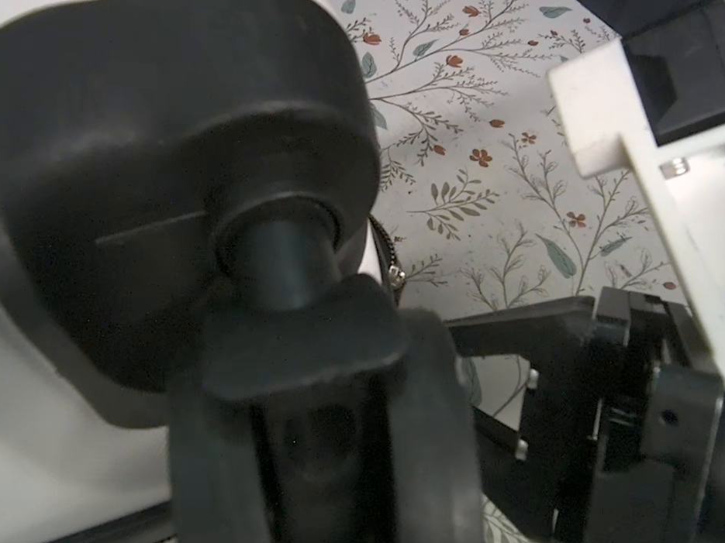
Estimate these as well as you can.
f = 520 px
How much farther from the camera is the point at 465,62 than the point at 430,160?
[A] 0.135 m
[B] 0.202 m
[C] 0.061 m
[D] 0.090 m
C

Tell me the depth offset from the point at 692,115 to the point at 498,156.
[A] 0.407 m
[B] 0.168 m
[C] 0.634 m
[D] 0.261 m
D

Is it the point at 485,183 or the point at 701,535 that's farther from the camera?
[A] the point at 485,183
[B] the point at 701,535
A

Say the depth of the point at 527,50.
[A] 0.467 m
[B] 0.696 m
A

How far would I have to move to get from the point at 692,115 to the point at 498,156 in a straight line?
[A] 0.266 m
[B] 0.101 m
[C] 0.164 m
A

